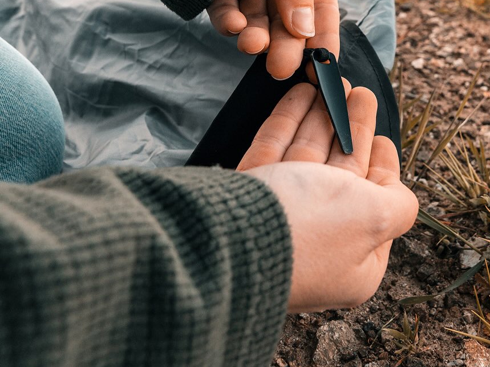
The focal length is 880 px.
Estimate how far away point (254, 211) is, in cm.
50.8
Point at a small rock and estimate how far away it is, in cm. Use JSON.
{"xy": [333, 342], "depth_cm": 66.1}
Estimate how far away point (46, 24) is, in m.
0.894
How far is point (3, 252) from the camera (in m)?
0.444
